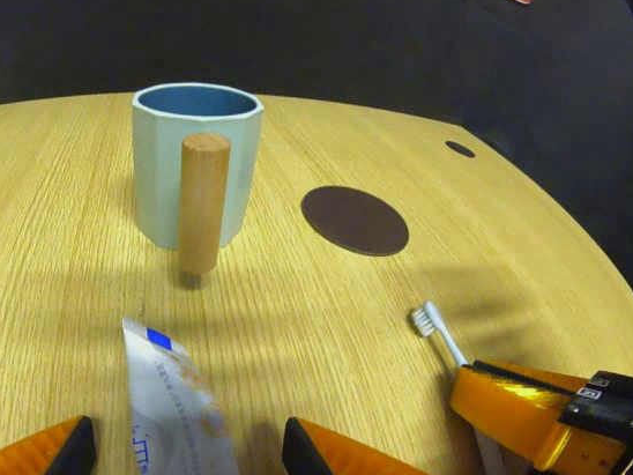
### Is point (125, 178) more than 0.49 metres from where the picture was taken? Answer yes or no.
no

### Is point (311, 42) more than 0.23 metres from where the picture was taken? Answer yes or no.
yes

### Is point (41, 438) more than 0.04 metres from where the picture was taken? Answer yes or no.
yes

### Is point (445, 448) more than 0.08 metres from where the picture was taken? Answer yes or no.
yes

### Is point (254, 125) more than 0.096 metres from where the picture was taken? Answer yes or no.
yes

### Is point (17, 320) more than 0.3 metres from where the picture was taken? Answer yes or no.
no

